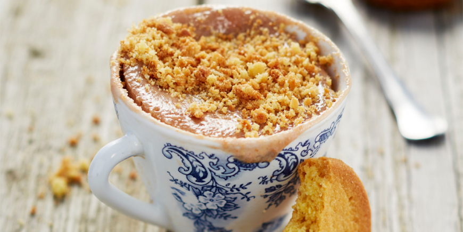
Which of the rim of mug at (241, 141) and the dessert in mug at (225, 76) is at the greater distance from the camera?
the dessert in mug
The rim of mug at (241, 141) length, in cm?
8.0 centimetres
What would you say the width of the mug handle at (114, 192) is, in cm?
3.0 centimetres
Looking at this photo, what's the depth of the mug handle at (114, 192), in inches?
7.5 inches
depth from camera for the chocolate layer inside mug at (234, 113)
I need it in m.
0.185 metres
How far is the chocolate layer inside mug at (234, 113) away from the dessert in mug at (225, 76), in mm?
19 millimetres
